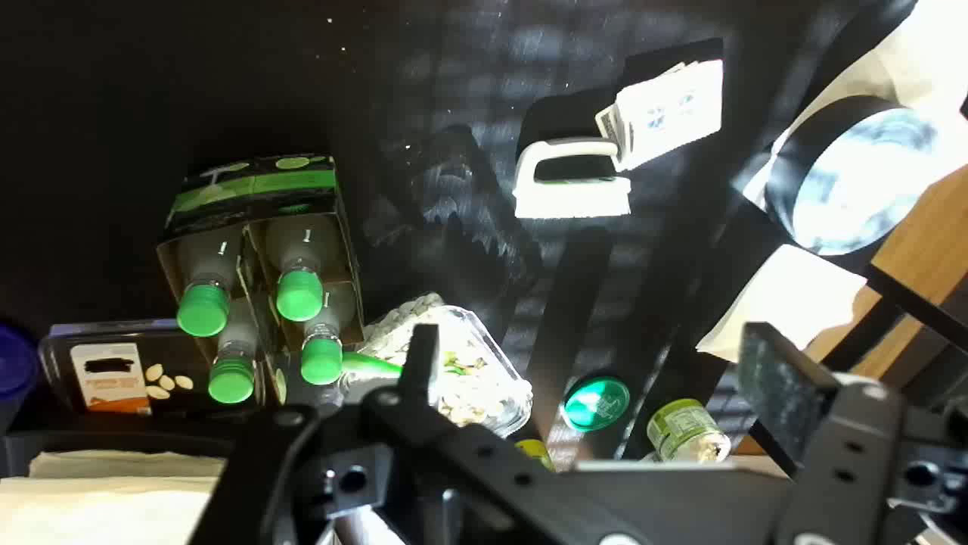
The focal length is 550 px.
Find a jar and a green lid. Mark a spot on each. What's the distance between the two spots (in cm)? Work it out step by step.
Jar: pixel (684, 431), depth: about 72.9 cm
Green lid: pixel (597, 403), depth: about 70.3 cm
Gap in the image plane: about 12.7 cm
Depth gap = 72.9 - 70.3 = 2.6 cm
Total distance = sqrt(gap in the image plane^2 + depth gap^2) = sqrt(12.7^2 + 2.6^2) = 13.0 cm
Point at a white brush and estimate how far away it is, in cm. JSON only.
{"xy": [572, 200], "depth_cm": 51.3}
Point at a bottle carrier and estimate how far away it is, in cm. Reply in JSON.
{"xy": [253, 192], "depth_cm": 40.1}
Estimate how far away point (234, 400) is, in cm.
36.4
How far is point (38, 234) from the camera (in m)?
0.433
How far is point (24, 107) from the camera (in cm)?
38.5
